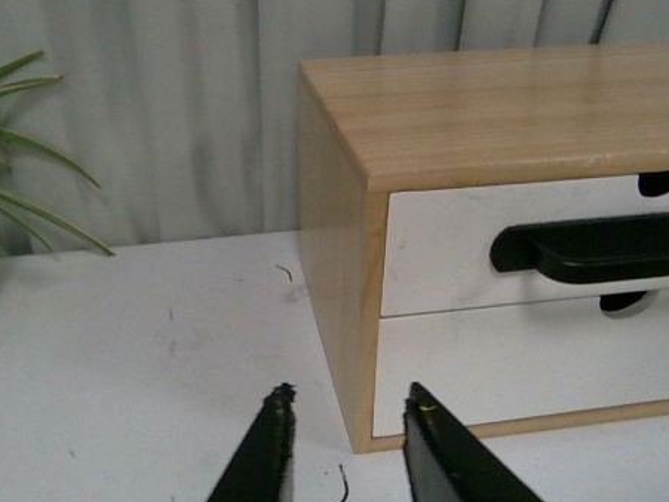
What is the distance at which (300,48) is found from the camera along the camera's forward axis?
559mm

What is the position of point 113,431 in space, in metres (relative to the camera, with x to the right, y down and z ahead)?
(-0.160, 0.131, 0.414)

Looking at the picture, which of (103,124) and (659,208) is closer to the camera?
(659,208)

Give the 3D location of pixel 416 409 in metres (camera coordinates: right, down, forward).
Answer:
(0.012, 0.024, 0.093)

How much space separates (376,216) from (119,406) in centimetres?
26.2

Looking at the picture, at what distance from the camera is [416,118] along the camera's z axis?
1.223 feet

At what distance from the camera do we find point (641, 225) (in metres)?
0.338

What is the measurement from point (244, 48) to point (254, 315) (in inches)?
9.95

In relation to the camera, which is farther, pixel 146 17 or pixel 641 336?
pixel 146 17

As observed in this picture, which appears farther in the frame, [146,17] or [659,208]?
[146,17]

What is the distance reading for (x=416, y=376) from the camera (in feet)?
1.225

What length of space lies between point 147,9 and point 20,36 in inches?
4.61

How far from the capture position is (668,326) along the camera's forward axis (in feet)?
1.298

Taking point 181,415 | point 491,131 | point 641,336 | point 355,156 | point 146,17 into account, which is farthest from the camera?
point 146,17

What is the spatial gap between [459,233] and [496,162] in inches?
1.63

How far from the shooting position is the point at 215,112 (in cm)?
58.3

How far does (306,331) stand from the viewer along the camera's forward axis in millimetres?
526

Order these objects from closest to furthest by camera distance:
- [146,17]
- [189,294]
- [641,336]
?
[641,336] → [146,17] → [189,294]

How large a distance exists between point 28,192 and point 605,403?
54.7cm

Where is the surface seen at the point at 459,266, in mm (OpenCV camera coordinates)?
(68, 9, 335)

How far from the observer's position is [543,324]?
1.220 feet

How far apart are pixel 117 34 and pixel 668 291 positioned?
48.6 cm

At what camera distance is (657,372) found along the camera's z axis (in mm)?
419
